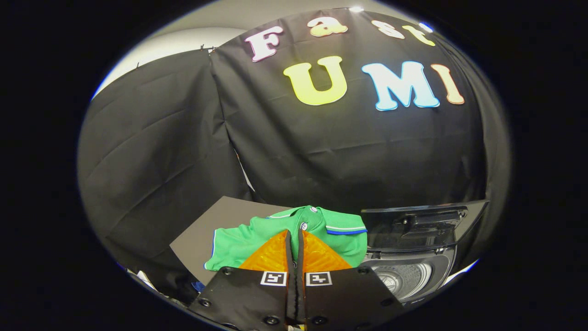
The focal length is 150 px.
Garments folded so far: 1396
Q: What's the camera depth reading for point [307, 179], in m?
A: 0.939
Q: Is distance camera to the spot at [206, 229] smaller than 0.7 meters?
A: Yes.
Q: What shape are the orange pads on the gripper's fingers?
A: Roughly triangular
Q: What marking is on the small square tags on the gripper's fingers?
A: A black and white blocky code pattern
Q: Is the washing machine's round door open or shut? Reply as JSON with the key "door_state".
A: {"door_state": "shut"}
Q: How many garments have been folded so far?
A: 1396 garments
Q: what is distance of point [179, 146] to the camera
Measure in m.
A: 0.617
